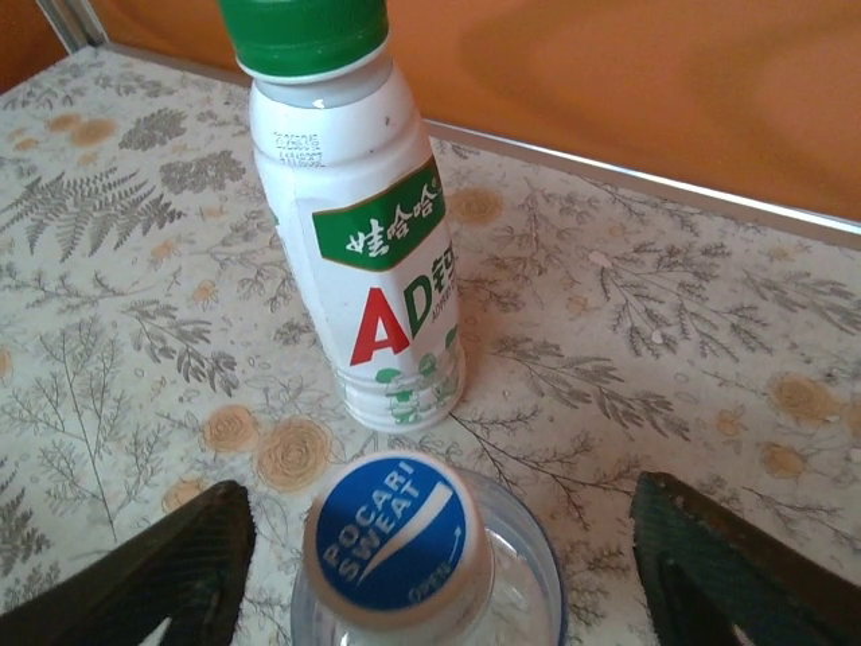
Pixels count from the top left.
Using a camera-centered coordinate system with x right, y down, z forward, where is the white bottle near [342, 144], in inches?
(-0.9, -1.9, 5.4)
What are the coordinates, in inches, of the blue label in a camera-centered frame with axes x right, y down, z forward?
(-0.2, 1.1, 3.1)
